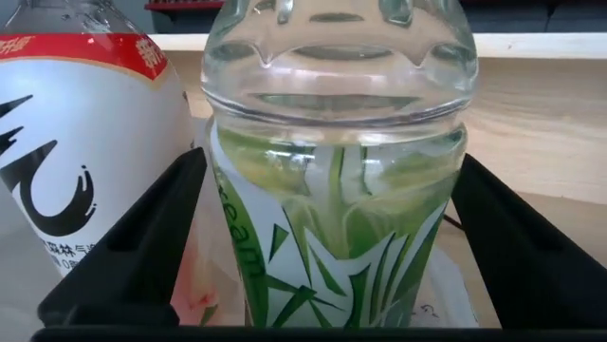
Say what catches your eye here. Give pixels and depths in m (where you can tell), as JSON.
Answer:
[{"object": "green-labelled bottle", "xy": [331, 237]}, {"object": "pink-and-white bottle", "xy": [85, 142], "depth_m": 0.093}]

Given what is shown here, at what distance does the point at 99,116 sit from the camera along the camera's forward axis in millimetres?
93

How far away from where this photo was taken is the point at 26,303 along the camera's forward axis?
0.513 feet

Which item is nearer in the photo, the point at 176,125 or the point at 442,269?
the point at 176,125

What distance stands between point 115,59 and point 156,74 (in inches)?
0.55

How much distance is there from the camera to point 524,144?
37.1cm

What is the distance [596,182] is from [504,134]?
4.45 inches

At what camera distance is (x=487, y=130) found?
1.247 feet

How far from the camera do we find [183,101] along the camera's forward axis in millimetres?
121

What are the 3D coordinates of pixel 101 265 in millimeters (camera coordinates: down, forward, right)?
(22, 72, -47)

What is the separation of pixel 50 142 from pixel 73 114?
0.43 inches

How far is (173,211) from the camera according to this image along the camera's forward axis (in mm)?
94

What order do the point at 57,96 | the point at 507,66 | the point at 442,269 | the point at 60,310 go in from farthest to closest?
the point at 507,66 > the point at 442,269 > the point at 57,96 > the point at 60,310

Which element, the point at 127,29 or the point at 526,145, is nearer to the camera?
the point at 127,29

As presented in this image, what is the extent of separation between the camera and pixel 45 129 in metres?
0.090

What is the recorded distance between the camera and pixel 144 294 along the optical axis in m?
0.075

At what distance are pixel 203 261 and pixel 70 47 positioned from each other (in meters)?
0.107

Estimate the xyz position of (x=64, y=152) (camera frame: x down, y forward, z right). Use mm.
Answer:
(-6, 92, -71)
